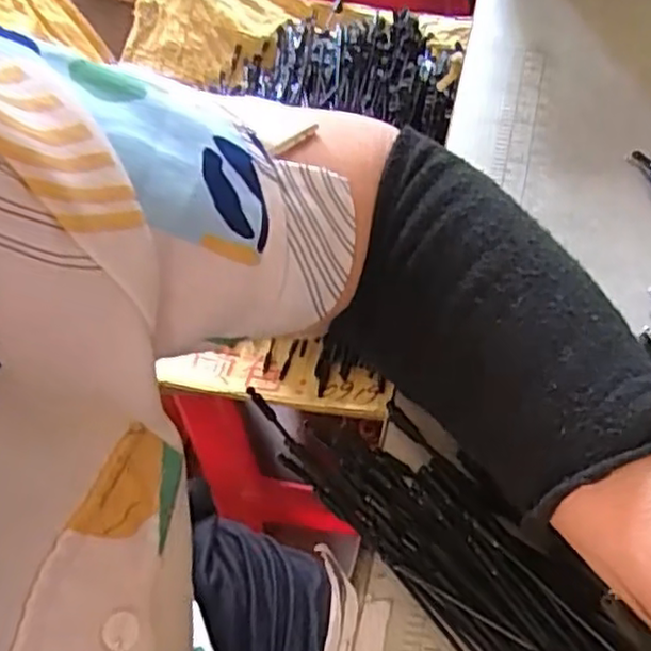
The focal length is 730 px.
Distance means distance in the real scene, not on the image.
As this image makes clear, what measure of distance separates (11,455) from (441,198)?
0.477 ft

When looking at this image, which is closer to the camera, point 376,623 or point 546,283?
point 546,283

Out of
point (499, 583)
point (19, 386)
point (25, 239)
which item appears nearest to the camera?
point (25, 239)

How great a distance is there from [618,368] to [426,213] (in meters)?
0.079

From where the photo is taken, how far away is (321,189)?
0.752 feet

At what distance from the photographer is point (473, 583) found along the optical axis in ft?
0.791

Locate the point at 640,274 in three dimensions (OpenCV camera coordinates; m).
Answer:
(0.142, -0.023, 0.311)

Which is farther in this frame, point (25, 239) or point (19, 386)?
point (19, 386)

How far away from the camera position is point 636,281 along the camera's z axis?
30.9cm

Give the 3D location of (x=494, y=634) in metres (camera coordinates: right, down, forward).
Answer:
(0.058, 0.105, 0.233)

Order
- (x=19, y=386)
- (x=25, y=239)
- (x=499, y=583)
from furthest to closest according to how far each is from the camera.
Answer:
1. (x=499, y=583)
2. (x=19, y=386)
3. (x=25, y=239)

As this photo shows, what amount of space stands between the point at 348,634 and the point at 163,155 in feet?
0.535

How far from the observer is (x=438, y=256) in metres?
0.231

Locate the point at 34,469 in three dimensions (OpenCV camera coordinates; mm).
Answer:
(-77, 41, 215)

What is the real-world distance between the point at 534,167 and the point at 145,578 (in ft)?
0.815

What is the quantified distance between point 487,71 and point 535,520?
25.8 centimetres

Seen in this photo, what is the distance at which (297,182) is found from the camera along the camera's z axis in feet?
0.748

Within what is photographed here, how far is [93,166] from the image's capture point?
188 mm

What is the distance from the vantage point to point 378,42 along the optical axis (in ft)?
2.000

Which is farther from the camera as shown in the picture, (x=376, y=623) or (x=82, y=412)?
(x=376, y=623)

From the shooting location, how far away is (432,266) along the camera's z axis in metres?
0.230

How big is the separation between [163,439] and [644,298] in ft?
0.670

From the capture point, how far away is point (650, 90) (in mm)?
372
